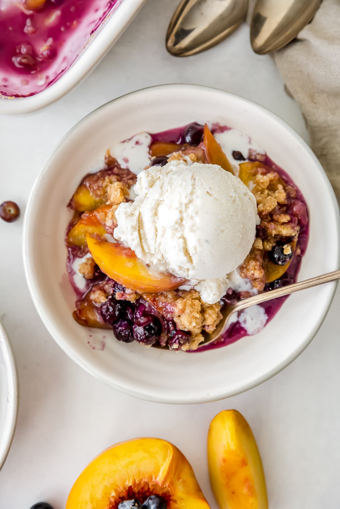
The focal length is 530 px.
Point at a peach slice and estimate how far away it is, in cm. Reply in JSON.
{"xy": [130, 267], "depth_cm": 25.9}
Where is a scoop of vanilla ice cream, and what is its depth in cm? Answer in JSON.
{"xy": [190, 223], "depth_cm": 24.1}
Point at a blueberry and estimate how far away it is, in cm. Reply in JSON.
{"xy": [147, 329], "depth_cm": 26.7}
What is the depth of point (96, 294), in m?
0.28
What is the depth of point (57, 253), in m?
0.28
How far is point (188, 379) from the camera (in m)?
0.28
